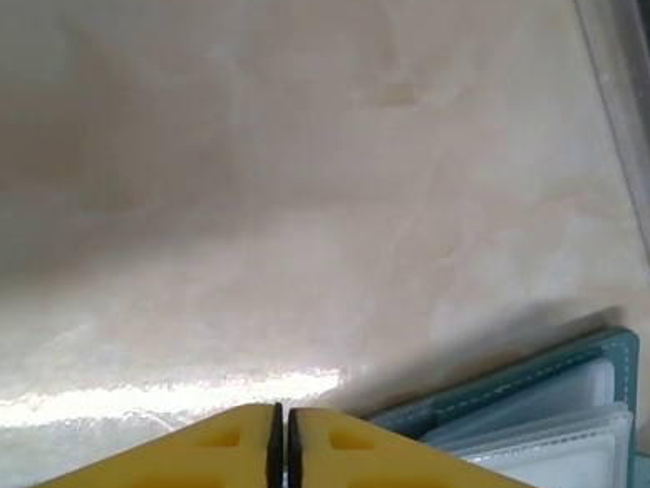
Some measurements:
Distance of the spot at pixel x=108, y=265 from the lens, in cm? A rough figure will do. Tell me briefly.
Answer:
11 cm.
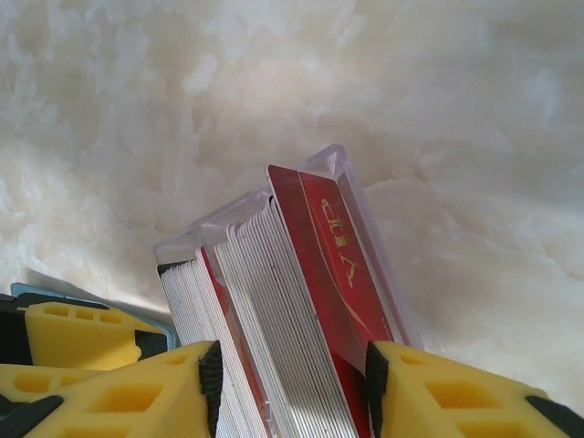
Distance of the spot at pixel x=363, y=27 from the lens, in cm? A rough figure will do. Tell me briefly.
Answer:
15 cm.
